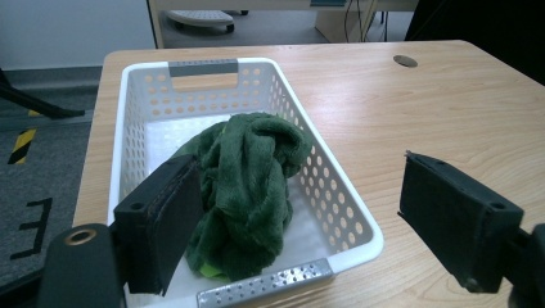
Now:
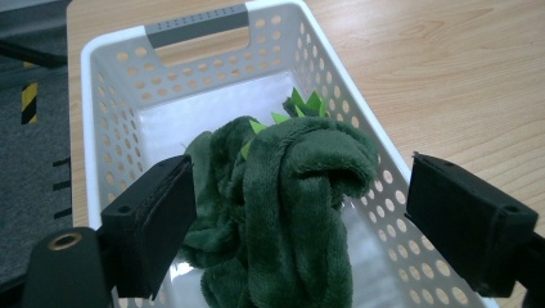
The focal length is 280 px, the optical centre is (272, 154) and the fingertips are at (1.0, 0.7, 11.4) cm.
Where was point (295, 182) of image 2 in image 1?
[253, 134]
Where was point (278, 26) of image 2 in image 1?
[258, 76]
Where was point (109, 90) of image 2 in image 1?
[133, 99]
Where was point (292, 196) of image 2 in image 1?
[250, 142]
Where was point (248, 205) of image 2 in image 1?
[223, 148]
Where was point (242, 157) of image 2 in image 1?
[222, 134]
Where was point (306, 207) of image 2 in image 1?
[258, 147]
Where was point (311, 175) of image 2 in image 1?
[264, 134]
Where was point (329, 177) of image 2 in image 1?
[275, 139]
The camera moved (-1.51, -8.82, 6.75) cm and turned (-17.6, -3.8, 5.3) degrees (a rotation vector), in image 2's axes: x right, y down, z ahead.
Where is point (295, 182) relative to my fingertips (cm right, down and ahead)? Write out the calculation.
Same point in image 1: (253, 134)
Lens distortion: small
With the camera's turn undone = (253, 134) rotated by (17.6, 3.8, -5.3) degrees = (265, 44)
Parallax in y = 44 − 182 = -138 px
Pixels from centre = 44 − 154 = -110 px
Depth = (focal length × move down − pixels from centre × move ahead) ÷ parallax = (280 × (-8.82) − (-110) × 6.75) ÷ (-138) = (-2469.6 − (-742.5)) ÷ (-138) = -1727.1 ÷ (-138) = 12.5 cm
Right of the camera = (x − centre x) × depth ÷ focal length = (295 − 272) × 12.5 ÷ 280 = 1.0 cm
Down from the camera = (y − centre y) × depth ÷ focal length = (182 − 154) × 12.5 ÷ 280 = 1.2 cm
Offset = (right, down, depth) − fingertips = (1.0, 1.2, 12.5) − (1.0, 0.7, 11.4) = (0.0, 0.5, 1.1) cm
Between the fingers? maybe
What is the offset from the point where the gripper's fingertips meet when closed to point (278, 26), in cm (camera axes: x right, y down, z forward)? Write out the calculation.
Same point in image 1: (258, 76)
Lens distortion: small
With the camera's turn undone = (258, 76) rotated by (17.6, 3.8, -5.3) degrees = (263, -27)
Parallax in y = -27 − 26 = -53 px
Pixels from centre = -27 − 154 = -181 px
Depth = (focal length × move down − pixels from centre × move ahead) ÷ parallax = (280 × (-8.82) − (-181) × 6.75) ÷ (-53) = (-2469.6 − (-1221.75)) ÷ (-53) = -1247.85 ÷ (-53) = 23.5 cm
Right of the camera = (x − centre x) × depth ÷ focal length = (278 − 272) × 23.5 ÷ 280 = 0.5 cm
Down from the camera = (y − centre y) × depth ÷ focal length = (26 − 154) × 23.5 ÷ 280 = -10.7 cm
Offset = (right, down, depth) − fingertips = (0.5, -10.7, 23.5) − (1.0, 0.7, 11.4) = (-0.5, -11.4, 12.1) cm
Between the fingers? no
